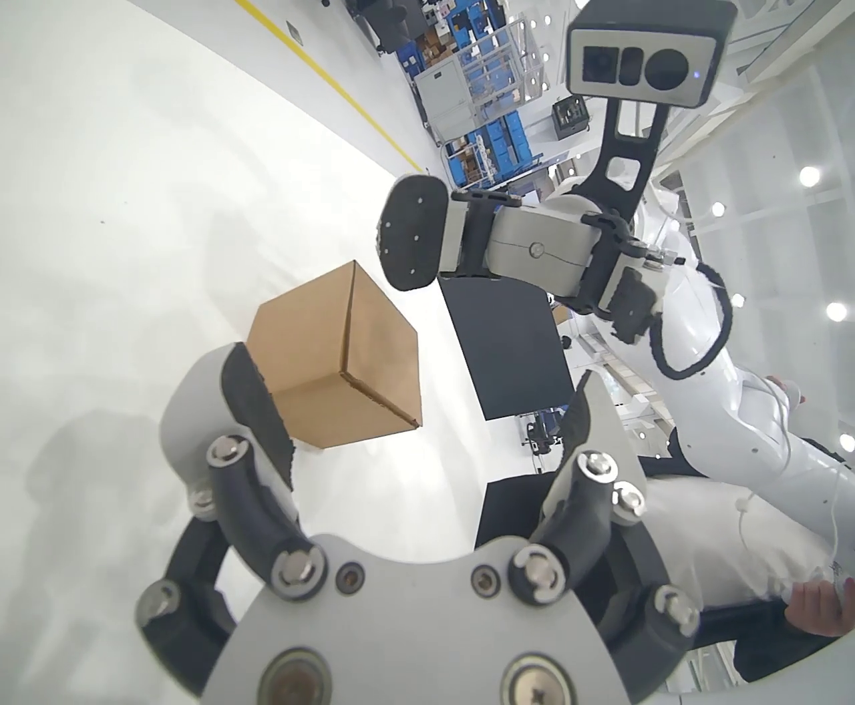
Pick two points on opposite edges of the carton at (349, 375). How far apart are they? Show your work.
Real span: about 10.6 cm
Endpoints: (304, 284), (379, 437)
Span in the image = sqrt((379 - 304)^2 + (437 - 284)^2) = 170 px
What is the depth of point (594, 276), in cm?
15.3
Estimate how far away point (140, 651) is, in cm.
10.8
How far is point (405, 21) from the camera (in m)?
3.353
